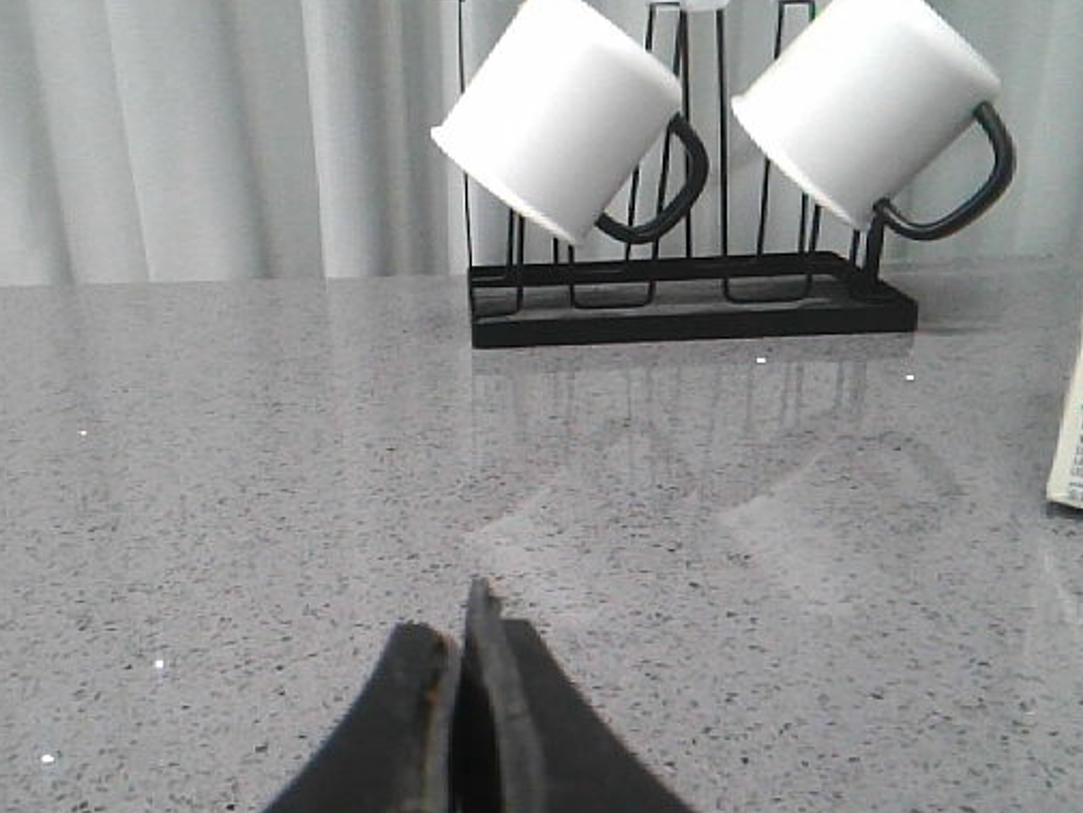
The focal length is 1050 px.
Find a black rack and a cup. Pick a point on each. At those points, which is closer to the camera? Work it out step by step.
Black rack: at (800, 290), depth ≈ 62.1 cm
Cup: at (567, 104), depth ≈ 47.1 cm
Comparison: 47.1 < 62.1
Answer: cup
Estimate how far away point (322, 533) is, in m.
0.36
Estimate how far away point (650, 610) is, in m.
0.31
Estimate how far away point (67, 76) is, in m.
0.67
